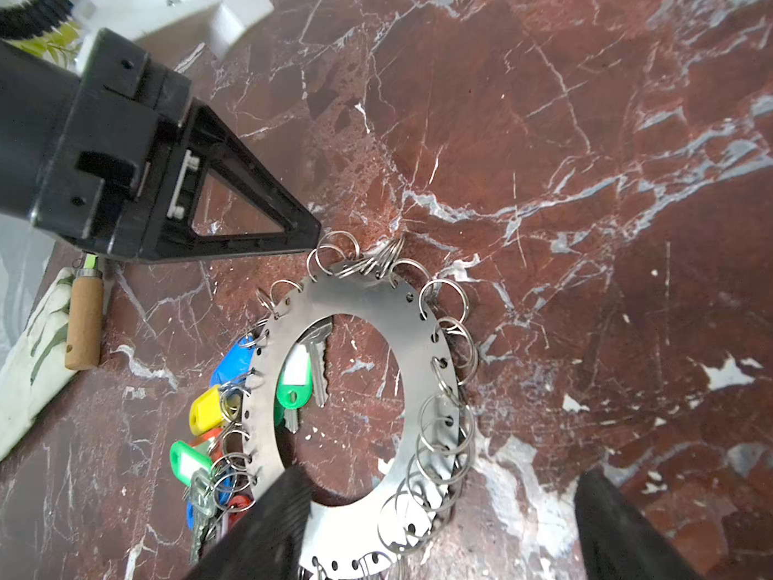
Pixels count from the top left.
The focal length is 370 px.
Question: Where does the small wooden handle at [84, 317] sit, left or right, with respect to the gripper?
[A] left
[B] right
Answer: A

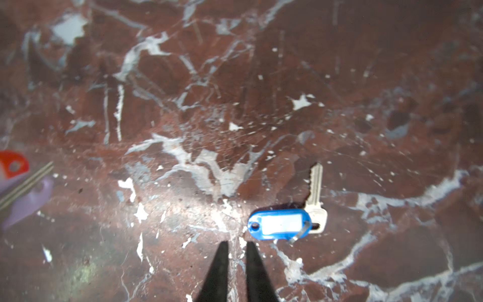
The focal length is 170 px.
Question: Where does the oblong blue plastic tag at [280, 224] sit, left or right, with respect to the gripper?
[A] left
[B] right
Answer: B

